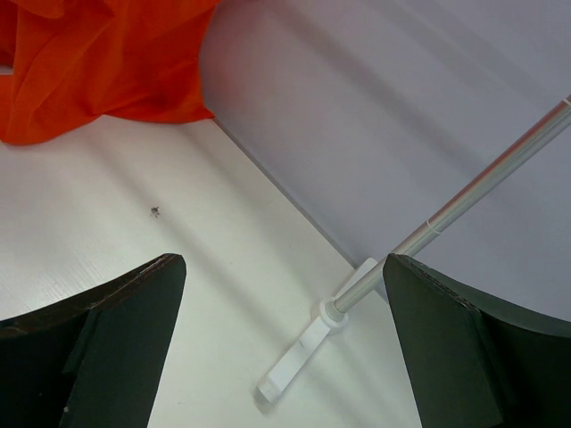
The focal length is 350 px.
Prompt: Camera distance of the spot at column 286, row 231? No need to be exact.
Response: 26 inches

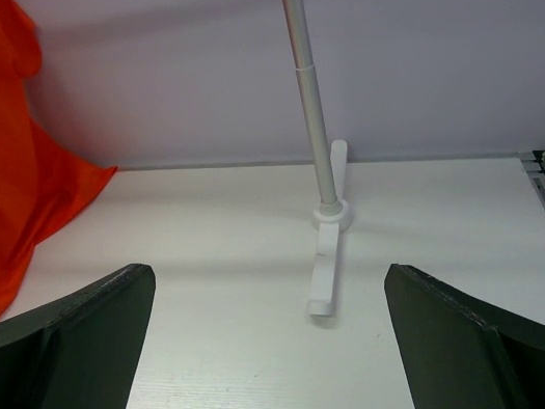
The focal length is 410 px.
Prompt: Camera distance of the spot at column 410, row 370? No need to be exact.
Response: 5 inches

